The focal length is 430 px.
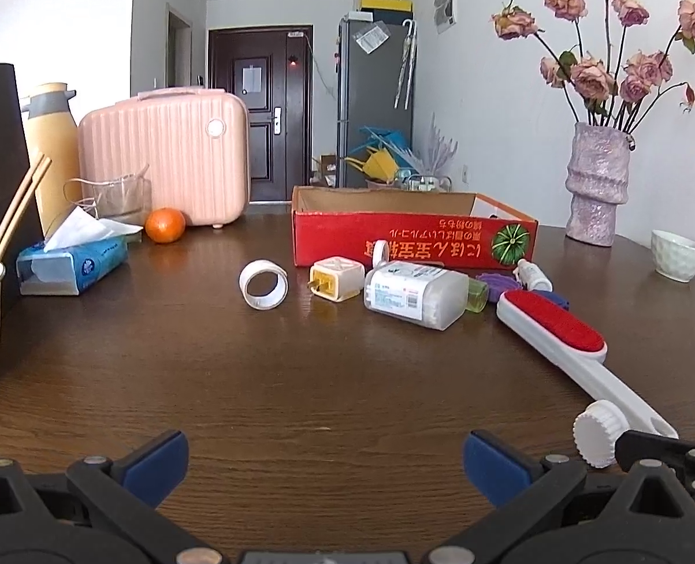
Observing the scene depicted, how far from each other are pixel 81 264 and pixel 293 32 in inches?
190.71

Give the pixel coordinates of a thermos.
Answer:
(52, 151)

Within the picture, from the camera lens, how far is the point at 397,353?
35.0 cm

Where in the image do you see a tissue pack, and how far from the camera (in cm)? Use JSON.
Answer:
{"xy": [73, 266], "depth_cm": 42.9}

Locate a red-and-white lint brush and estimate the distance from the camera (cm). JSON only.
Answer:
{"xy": [561, 342], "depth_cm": 32.5}

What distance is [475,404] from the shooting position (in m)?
0.285

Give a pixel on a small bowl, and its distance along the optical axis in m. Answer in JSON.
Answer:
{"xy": [677, 255], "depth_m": 0.589}

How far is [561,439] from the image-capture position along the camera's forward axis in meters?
0.247

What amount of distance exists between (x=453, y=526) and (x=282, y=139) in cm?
500.1

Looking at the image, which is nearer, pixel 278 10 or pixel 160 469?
pixel 160 469

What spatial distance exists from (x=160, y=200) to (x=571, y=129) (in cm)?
118.1

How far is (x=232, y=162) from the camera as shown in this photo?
0.690 meters

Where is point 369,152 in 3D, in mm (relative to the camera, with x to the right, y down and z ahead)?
(161, -933, 3007)

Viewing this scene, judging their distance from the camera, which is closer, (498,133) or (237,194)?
(237,194)

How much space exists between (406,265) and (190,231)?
44.3 cm

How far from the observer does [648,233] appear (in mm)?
847

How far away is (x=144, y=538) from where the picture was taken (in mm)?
57

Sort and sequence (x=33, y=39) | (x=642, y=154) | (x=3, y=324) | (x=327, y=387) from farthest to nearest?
(x=33, y=39), (x=642, y=154), (x=3, y=324), (x=327, y=387)

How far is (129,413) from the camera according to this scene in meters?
0.257

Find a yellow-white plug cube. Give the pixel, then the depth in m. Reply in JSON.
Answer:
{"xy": [337, 278], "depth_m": 0.433}

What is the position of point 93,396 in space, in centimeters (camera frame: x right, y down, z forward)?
(-18.6, 8.0, 27.0)

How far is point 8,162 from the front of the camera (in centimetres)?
42.9

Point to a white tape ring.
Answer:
(263,285)
